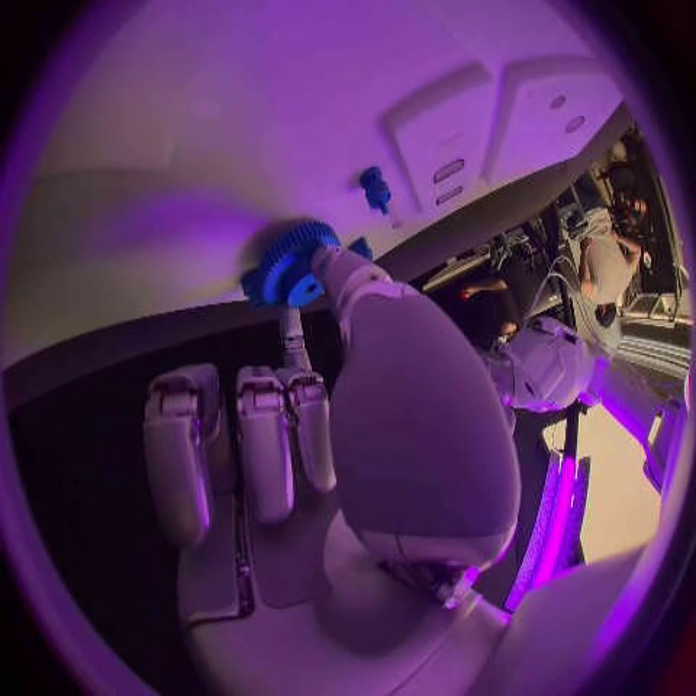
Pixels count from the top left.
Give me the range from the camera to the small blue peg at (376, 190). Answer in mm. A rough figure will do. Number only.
94
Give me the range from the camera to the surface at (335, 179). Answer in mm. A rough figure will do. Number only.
89
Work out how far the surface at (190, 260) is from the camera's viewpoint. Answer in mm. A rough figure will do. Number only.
86
